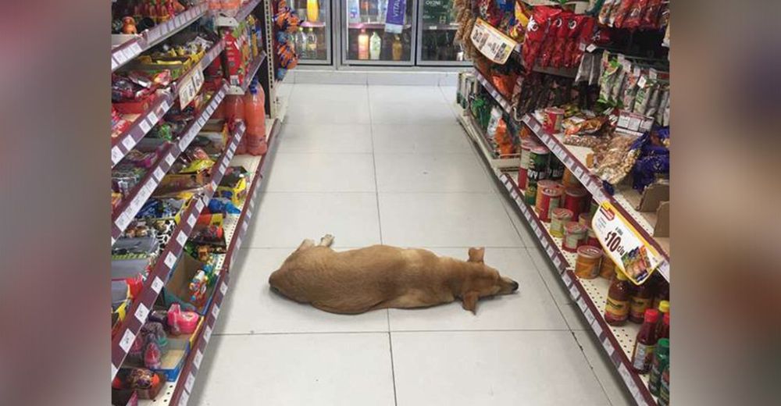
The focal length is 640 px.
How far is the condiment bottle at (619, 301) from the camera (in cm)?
248.4
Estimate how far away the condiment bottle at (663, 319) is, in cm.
214.8
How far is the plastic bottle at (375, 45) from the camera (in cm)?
740.2
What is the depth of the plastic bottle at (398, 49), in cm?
746.1
